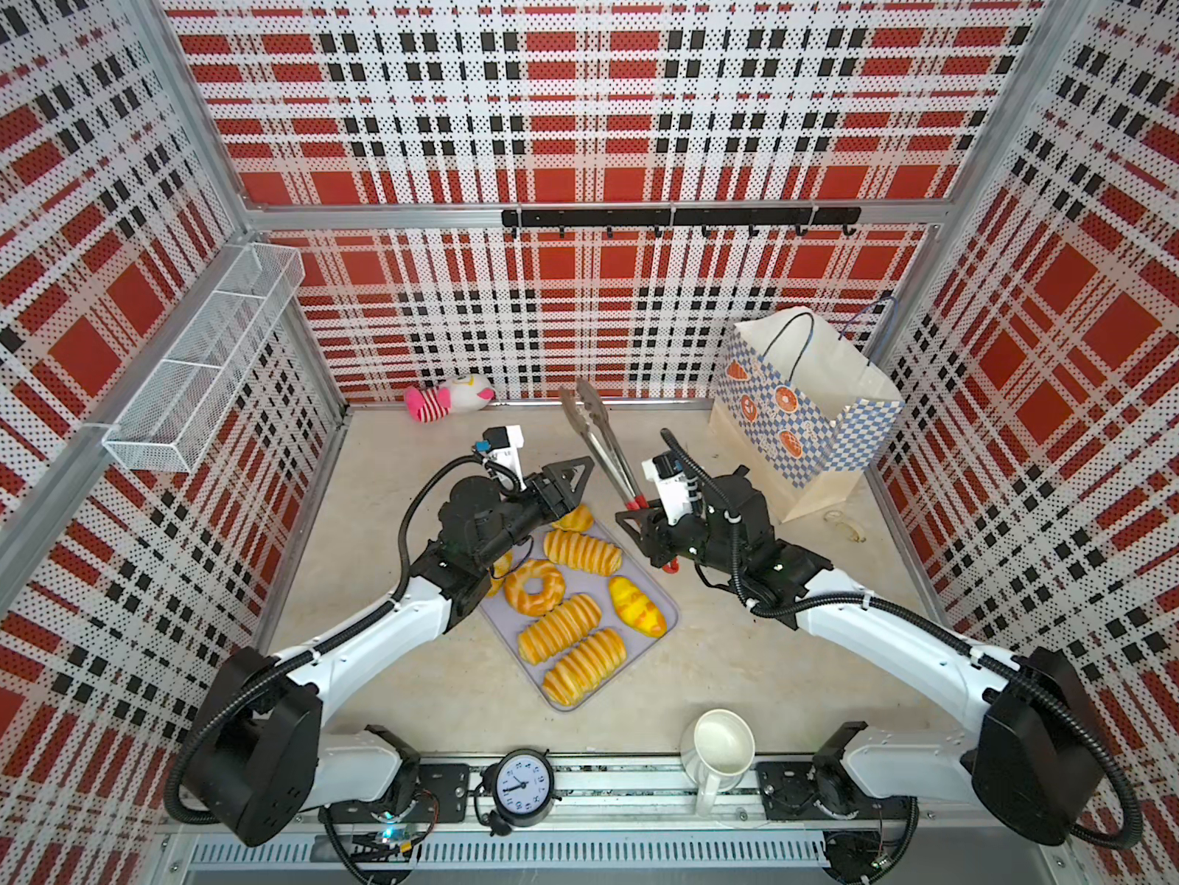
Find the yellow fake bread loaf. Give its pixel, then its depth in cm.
(634, 607), 89.2 cm
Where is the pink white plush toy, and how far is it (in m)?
(459, 393), 1.160 m
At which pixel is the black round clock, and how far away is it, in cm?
(519, 790), 72.9 cm
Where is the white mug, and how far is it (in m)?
(718, 746), 0.789 m
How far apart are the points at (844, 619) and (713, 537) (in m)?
0.160
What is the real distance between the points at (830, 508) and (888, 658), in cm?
59.4
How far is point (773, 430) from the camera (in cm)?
96.0
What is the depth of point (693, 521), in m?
0.694
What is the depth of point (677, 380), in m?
1.259
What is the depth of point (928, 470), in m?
1.011
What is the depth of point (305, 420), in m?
1.153
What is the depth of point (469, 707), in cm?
83.0
